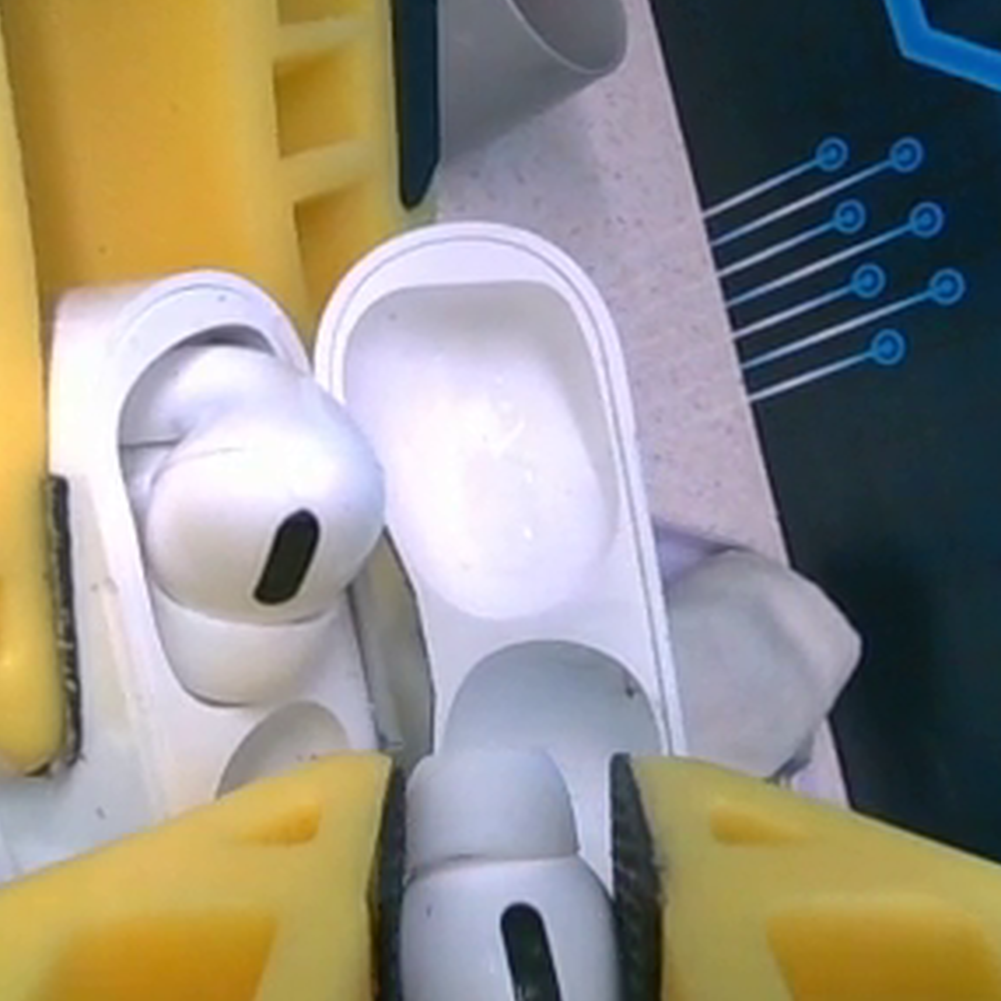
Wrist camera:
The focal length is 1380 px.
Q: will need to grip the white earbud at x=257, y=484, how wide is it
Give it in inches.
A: 0.6 in
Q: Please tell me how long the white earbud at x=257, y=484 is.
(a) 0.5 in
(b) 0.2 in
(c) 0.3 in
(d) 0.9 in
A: d
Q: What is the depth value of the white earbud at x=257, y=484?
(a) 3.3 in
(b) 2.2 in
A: a
